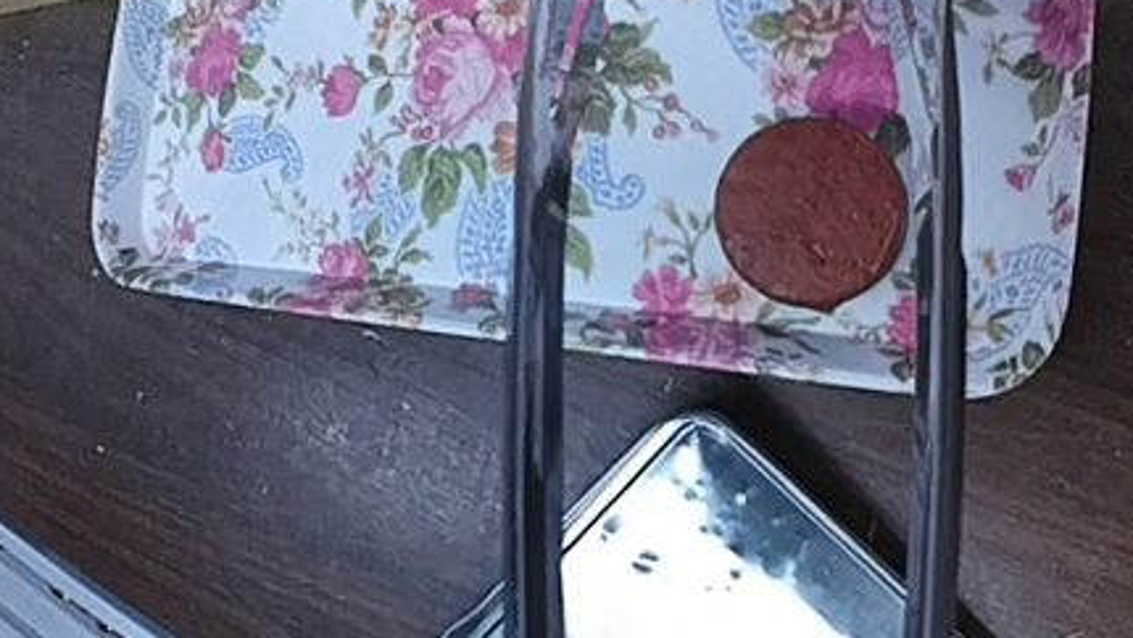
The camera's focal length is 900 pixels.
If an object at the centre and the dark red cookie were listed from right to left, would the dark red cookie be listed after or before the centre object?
before
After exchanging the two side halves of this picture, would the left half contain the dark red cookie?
yes
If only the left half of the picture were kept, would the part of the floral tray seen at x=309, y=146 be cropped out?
no
